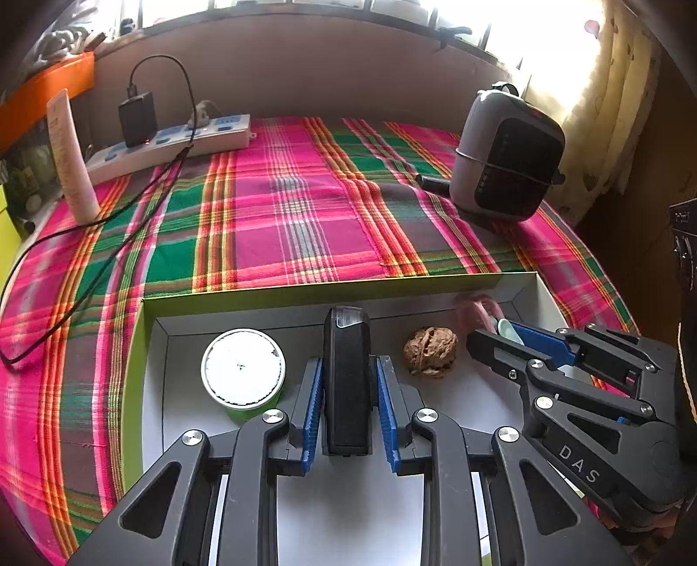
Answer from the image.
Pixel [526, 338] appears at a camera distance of 0.130 meters.
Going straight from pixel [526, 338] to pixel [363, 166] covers 0.235 meters.
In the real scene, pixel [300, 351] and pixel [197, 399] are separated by 0.060 meters, point to point.
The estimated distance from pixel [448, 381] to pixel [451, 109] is 0.584 meters.
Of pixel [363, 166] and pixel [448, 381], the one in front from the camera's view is pixel [448, 381].
